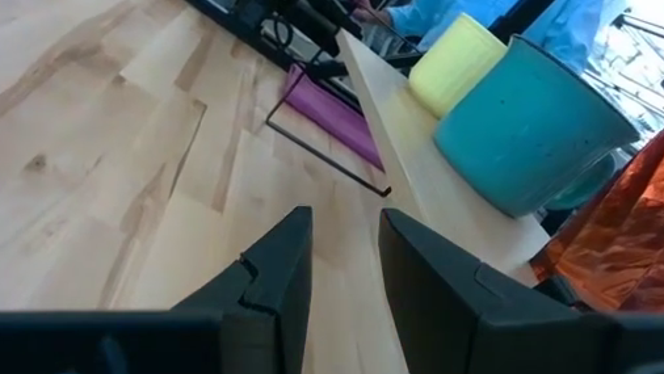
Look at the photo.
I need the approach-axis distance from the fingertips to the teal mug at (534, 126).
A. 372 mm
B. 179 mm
B.

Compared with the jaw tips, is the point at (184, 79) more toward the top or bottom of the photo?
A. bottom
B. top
B.

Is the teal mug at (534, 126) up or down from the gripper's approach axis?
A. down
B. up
A.

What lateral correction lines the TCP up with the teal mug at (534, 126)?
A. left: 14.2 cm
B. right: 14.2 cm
B.

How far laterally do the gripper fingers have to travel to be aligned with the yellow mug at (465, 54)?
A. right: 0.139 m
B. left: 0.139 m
A.

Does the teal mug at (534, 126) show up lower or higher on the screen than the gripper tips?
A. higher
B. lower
A.

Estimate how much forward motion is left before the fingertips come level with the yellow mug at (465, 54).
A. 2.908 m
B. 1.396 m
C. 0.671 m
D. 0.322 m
D.

